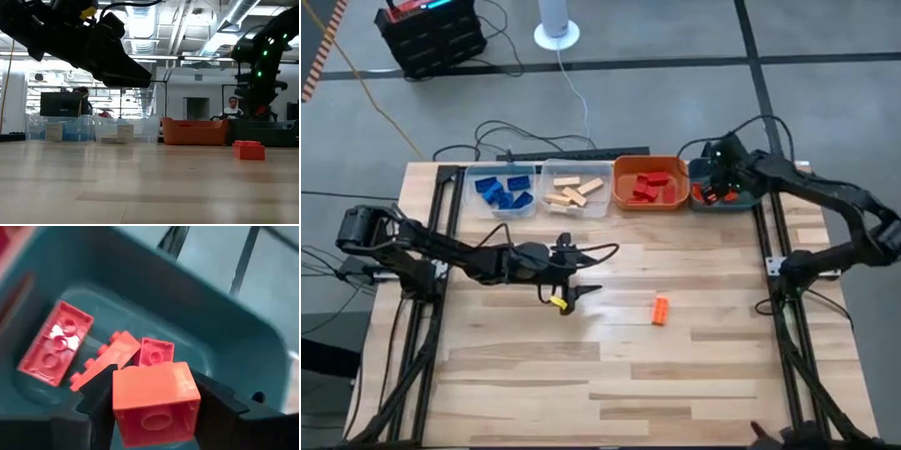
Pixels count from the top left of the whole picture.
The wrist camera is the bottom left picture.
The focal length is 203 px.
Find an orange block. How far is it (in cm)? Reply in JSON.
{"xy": [155, 400], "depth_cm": 7.3}
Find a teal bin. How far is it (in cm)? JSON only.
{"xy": [229, 332], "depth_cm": 21.1}
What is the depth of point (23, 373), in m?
0.18
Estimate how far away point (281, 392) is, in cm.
17.9
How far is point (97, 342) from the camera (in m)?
0.20
